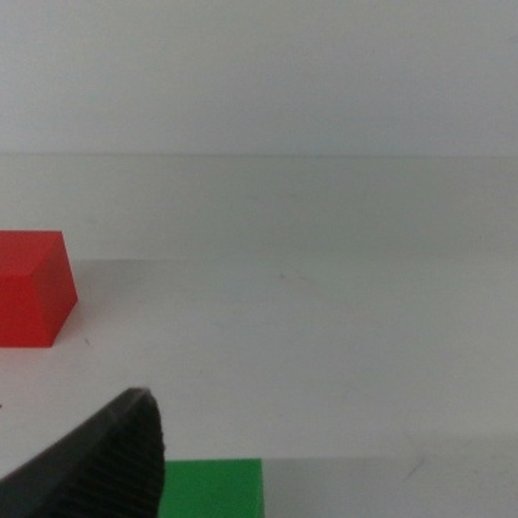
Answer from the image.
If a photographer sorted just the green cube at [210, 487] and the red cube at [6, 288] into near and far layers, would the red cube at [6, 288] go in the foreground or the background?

the background

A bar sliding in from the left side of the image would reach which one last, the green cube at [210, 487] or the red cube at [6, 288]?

the green cube

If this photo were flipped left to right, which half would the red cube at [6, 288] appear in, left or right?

right

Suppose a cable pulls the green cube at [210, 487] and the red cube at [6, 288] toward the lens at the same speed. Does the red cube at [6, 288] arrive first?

no

